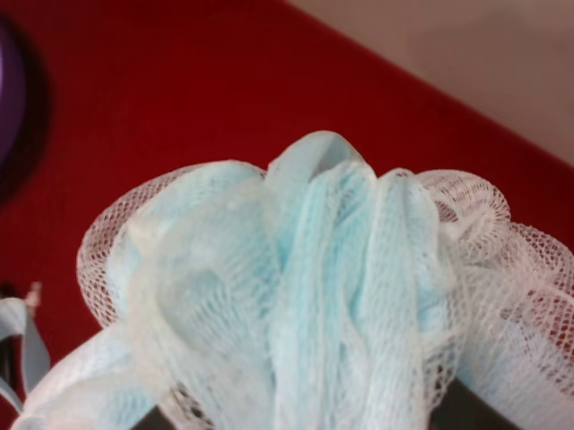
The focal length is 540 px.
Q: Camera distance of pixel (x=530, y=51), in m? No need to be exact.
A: 0.28 m
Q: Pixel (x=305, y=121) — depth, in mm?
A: 344 mm
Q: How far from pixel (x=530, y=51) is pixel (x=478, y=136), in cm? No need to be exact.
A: 7 cm
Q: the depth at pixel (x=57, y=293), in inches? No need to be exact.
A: 13 in
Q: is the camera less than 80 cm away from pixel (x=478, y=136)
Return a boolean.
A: true
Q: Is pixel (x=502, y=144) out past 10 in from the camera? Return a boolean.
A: true
